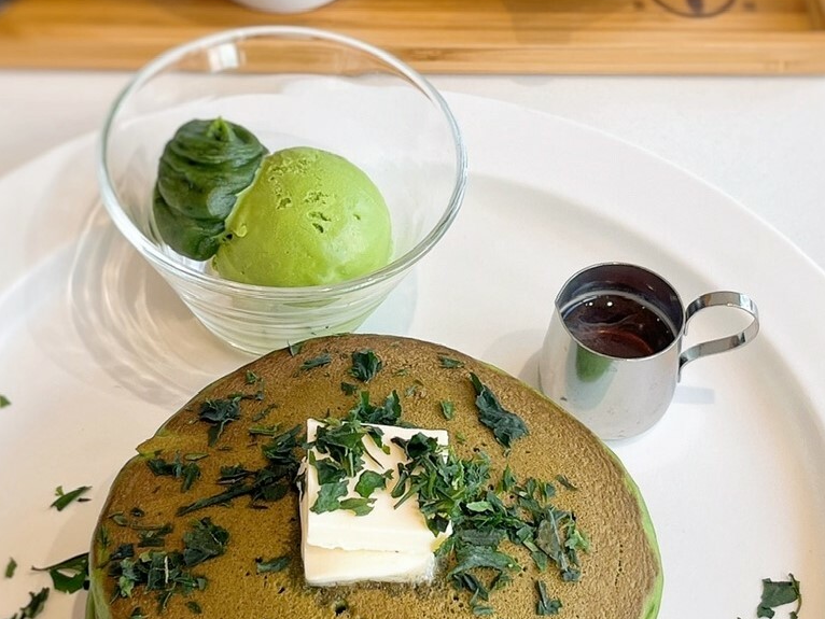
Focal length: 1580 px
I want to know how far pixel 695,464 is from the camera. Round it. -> 44 cm, roughly.
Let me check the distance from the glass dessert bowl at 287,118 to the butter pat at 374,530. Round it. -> Around 18 cm.
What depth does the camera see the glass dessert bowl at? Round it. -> Looks like 47 cm.
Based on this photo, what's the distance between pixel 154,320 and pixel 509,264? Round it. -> Just about 11 cm.
